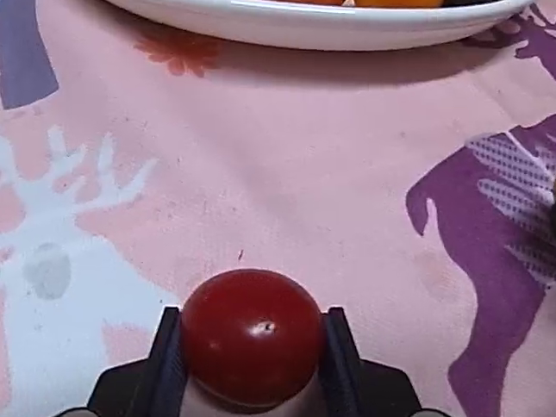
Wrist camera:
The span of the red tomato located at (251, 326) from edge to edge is 0.030 meters.
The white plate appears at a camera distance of 0.160 meters.
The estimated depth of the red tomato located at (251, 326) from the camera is 0.104 meters.
